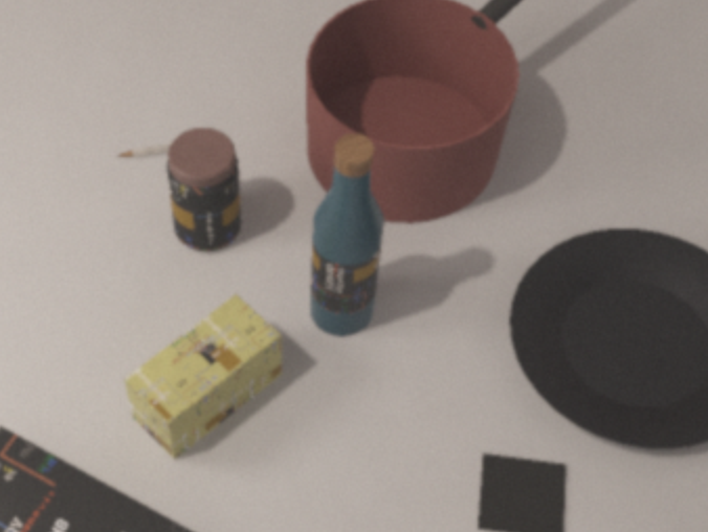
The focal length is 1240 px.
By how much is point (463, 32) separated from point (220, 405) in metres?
0.461

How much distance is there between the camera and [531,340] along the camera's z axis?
3.760 feet

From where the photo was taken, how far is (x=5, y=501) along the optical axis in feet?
3.321

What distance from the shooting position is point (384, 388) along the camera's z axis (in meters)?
1.125

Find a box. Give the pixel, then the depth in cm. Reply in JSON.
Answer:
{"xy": [204, 375], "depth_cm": 104.3}

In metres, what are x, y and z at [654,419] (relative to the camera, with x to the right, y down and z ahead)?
(0.262, 0.136, 1.111)

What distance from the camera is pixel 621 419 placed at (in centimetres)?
110.7

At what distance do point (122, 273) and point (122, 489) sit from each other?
228 millimetres

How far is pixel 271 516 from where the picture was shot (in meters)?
1.047

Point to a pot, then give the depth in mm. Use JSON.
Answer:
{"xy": [424, 89], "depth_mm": 1332}

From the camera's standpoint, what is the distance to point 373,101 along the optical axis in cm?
131.9

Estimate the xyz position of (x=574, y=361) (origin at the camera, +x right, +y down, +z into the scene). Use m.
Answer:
(0.199, 0.087, 1.148)

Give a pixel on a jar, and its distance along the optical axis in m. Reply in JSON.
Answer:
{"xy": [204, 189], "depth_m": 1.123}

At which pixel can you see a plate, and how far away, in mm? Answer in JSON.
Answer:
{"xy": [637, 336], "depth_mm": 1167}

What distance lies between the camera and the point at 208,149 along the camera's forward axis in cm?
112.8

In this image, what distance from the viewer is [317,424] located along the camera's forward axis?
3.611 feet
